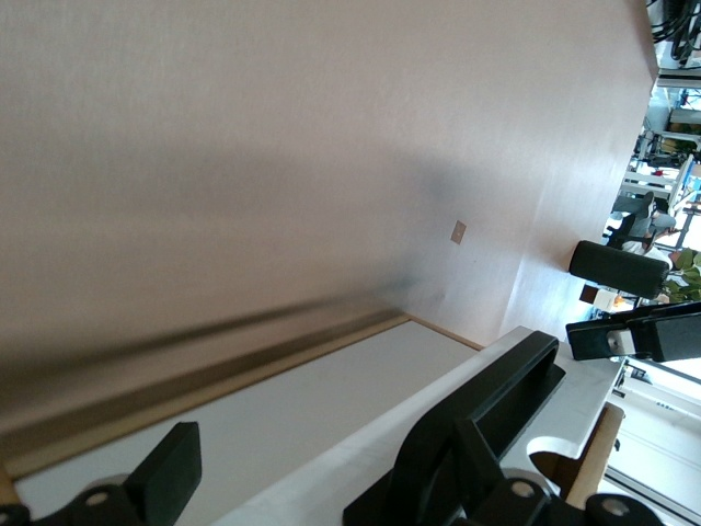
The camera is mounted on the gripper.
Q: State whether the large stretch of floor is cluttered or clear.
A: Mostly clear
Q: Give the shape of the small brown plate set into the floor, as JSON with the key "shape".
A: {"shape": "rectangle"}
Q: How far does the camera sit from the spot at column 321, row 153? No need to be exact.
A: 11 in
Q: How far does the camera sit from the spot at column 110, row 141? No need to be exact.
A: 7 in
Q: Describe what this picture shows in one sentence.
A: A sideways view of an indoor room shows a wide pale floor, white furniture with wooden edges, black gripper parts in the foreground, and a person, furniture and plants in the background.
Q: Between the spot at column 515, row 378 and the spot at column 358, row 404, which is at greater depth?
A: the spot at column 358, row 404
